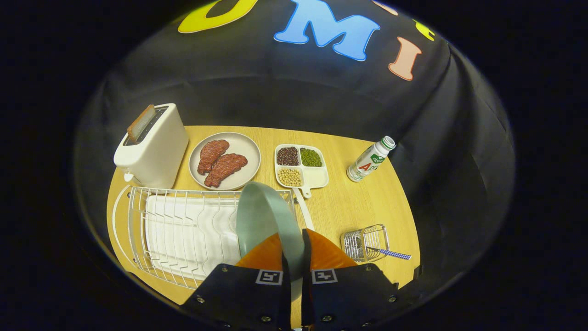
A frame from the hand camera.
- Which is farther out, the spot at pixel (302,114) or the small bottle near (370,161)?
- Comparing how far the spot at pixel (302,114) and the small bottle near (370,161) are from the camera, the farther is the spot at pixel (302,114).
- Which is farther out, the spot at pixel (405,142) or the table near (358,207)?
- Comparing how far the spot at pixel (405,142) and the table near (358,207) are from the camera, the farther is the spot at pixel (405,142).
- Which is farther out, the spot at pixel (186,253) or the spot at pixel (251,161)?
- Comparing how far the spot at pixel (186,253) and the spot at pixel (251,161) are from the camera, the farther is the spot at pixel (251,161).
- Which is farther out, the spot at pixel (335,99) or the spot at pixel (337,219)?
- Comparing how far the spot at pixel (335,99) and the spot at pixel (337,219) are from the camera, the farther is the spot at pixel (335,99).
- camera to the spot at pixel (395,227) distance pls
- Seen from the camera, the spot at pixel (395,227) lies at a depth of 40.8 centimeters.
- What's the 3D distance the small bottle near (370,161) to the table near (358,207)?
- The small bottle near (370,161) and the table near (358,207) are 16.3 centimeters apart.
